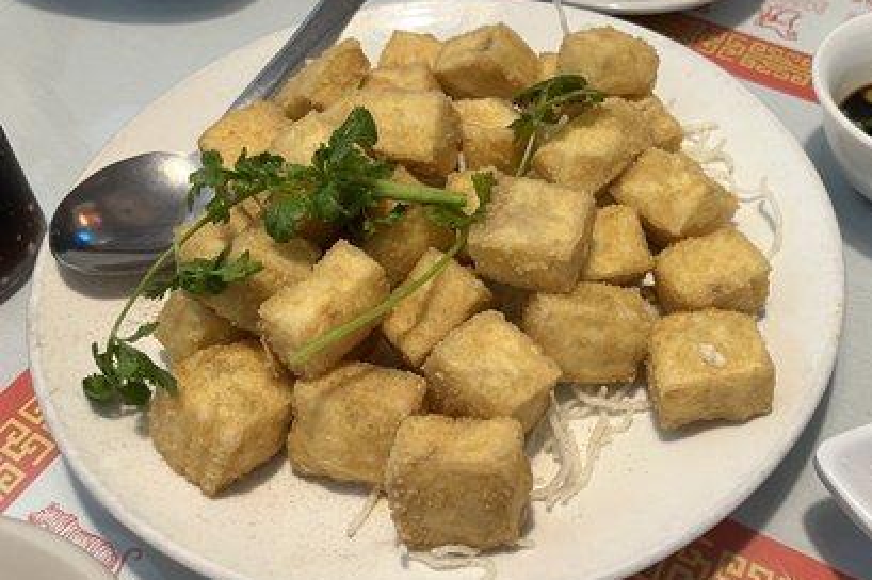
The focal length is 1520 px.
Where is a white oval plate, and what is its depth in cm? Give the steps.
Position in the image: (566, 542)
Edge pixels: (73, 465), (841, 293)
Apparent span = sqrt((841 - 73)^2 + (465 - 293)^2) = 787 px
Actual span ≈ 26.4 cm
Distance from the camera = focal length * actual span / apparent span = 1520 * 26.4 / 787 = 51.0 cm
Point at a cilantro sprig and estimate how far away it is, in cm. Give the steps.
Position in the image: (284, 214)
Edge pixels: (84, 380), (374, 146)
Apparent span = sqrt((374 - 84)^2 + (380 - 146)^2) = 373 px
Actual span ≈ 13.1 cm
Distance from the camera = focal length * actual span / apparent span = 1520 * 13.1 / 373 = 53.4 cm
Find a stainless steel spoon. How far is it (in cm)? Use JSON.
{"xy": [163, 178], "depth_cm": 59.2}
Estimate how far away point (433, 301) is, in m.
0.54
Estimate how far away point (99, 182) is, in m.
0.59
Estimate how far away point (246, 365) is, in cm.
53.0
